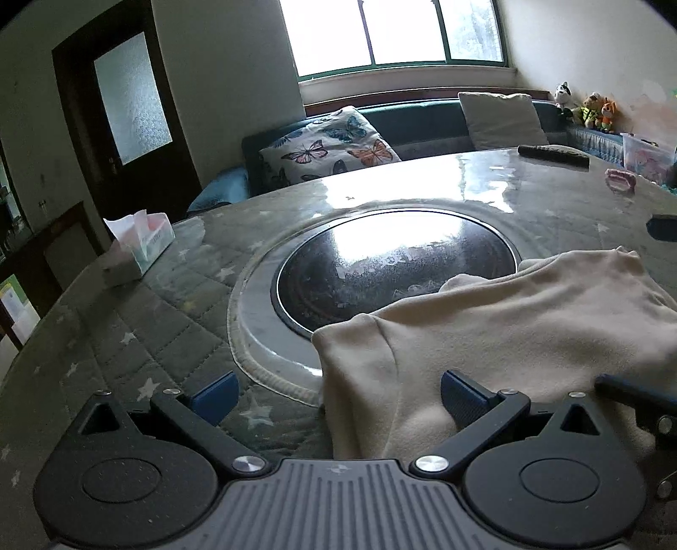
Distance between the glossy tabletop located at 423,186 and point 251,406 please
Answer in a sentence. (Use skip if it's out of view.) It's about 390 mm.
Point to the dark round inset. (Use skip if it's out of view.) 397,262
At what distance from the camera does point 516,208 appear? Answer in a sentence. I'd say 331 mm.
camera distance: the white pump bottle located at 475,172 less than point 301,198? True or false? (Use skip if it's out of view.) skip
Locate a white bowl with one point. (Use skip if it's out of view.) skip
